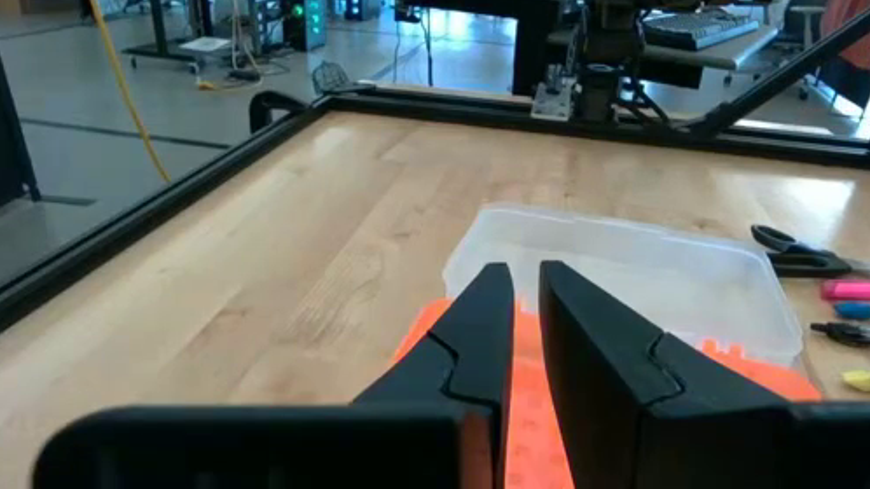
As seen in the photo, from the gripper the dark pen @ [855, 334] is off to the right.
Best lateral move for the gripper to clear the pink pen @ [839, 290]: left.
